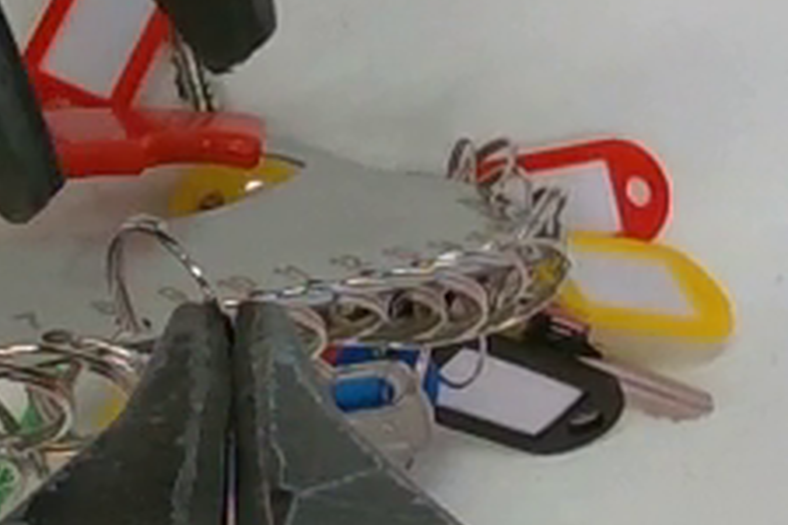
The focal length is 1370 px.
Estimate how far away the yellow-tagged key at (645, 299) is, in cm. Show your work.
Physical size ≈ 2.0 cm
Opposite edges: (640, 350), (652, 242)
Apparent size = √((652 - 640)² + (350 - 242)²) = 109 px
Distance from the camera = focal length · physical size / apparent size = 1370 · 2.0 / 109 = 25.1 cm
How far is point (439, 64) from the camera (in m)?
0.267
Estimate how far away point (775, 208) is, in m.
0.270
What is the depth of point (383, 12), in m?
0.268
